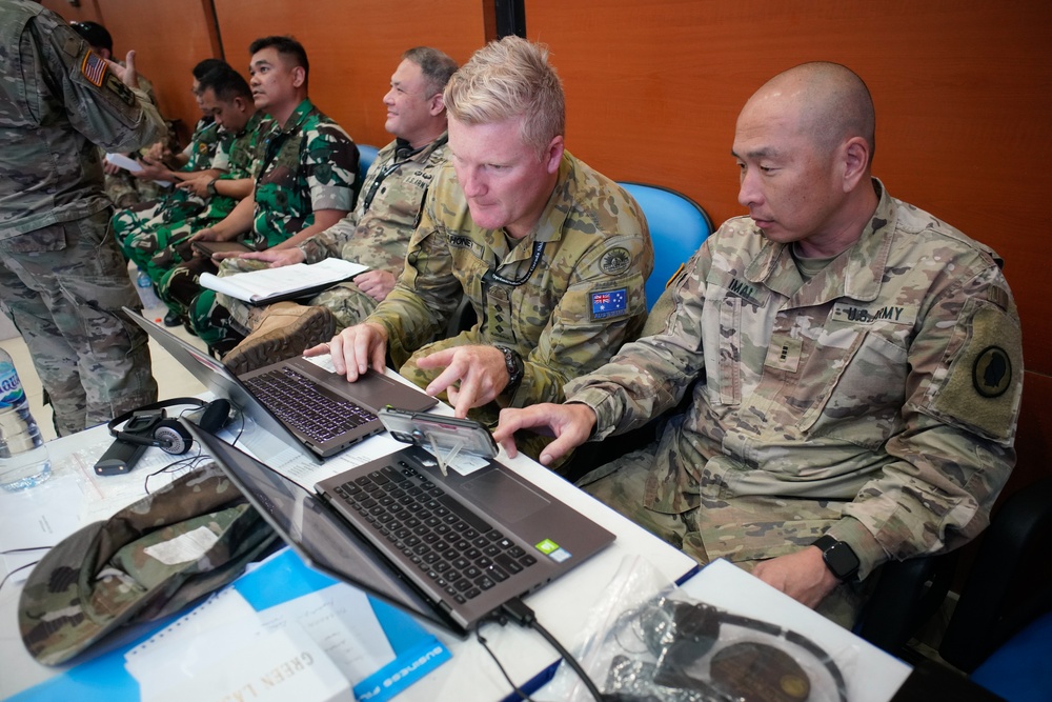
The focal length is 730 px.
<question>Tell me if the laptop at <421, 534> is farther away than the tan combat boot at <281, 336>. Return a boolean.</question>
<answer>false</answer>
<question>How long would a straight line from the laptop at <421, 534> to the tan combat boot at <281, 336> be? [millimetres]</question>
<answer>~789 millimetres</answer>
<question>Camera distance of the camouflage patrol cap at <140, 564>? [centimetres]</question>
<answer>~87.2 centimetres</answer>
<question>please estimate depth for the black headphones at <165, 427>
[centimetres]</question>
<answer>~113.8 centimetres</answer>
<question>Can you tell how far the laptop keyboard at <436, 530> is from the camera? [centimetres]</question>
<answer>~91.4 centimetres</answer>
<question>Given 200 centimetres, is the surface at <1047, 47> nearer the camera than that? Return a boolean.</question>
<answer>true</answer>
